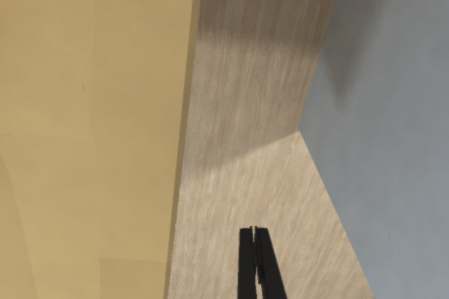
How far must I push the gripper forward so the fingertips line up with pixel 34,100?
0.6 cm

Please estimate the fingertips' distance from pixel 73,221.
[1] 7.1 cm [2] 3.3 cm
[1] 7.1 cm

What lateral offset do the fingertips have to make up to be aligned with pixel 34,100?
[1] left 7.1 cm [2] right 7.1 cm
[1] left 7.1 cm

